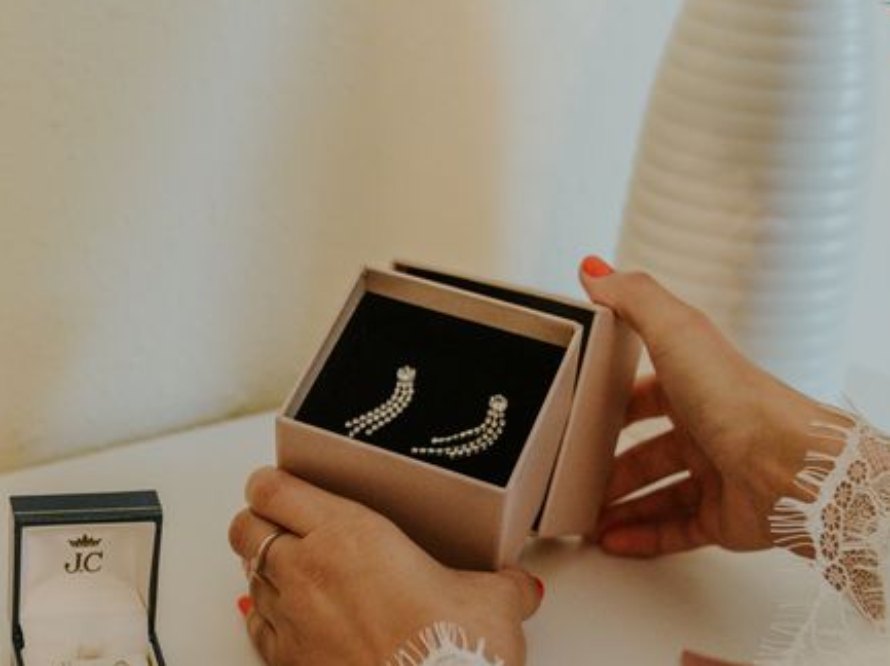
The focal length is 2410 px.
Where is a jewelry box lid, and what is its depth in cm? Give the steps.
Pixel: (85, 545)
Edge pixels: (11, 551), (159, 539)
Size in pixels = sqrt((159 - 11)**2 + (551 - 539)**2) = 148 px
Actual size ~ 4.8 cm
Depth = focal length * actual size / size in pixels = 2410 * 4.8 / 148 = 78.2 cm
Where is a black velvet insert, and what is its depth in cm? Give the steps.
Pixel: (438, 381)
Edge pixels: (325, 364), (545, 395)
Size in pixels = sqrt((545 - 325)**2 + (395 - 364)**2) = 222 px
Actual size ~ 7.7 cm
Depth = focal length * actual size / size in pixels = 2410 * 7.7 / 222 = 83.6 cm
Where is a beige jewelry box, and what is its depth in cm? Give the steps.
Pixel: (453, 383)
Edge pixels: (288, 399), (621, 420)
Size in pixels = sqrt((621 - 288)**2 + (420 - 399)**2) = 334 px
Actual size ~ 11.6 cm
Depth = focal length * actual size / size in pixels = 2410 * 11.6 / 334 = 83.7 cm
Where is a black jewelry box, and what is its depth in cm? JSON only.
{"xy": [89, 621], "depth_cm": 78.3}
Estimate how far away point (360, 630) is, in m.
0.768
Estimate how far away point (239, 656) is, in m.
0.814
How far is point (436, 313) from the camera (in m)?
0.855
